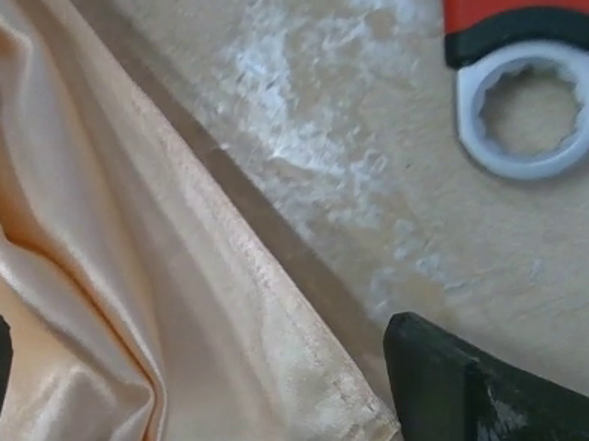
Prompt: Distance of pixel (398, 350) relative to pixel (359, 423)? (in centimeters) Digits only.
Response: 3.0

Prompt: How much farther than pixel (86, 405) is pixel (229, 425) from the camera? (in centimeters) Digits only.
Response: 2.8

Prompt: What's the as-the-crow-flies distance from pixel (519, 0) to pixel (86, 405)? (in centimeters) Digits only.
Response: 13.4

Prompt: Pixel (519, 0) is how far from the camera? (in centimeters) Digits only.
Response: 15.0

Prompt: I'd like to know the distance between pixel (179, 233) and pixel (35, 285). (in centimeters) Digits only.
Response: 4.6

